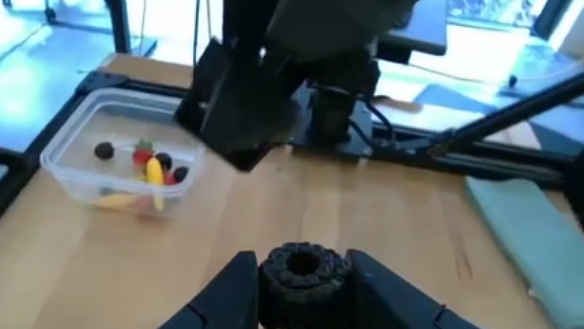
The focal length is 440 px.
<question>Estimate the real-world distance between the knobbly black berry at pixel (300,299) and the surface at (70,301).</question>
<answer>The estimated distance from the surface at (70,301) to the knobbly black berry at pixel (300,299) is 40.0 cm.</answer>
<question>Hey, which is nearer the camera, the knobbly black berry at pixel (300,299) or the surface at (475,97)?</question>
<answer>Measured from the camera, the closer of the knobbly black berry at pixel (300,299) and the surface at (475,97) is the knobbly black berry at pixel (300,299).</answer>
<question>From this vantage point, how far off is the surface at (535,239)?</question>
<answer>From where the picture was taken, the surface at (535,239) is about 55.7 cm away.</answer>
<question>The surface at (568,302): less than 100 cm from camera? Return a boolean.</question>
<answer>true</answer>
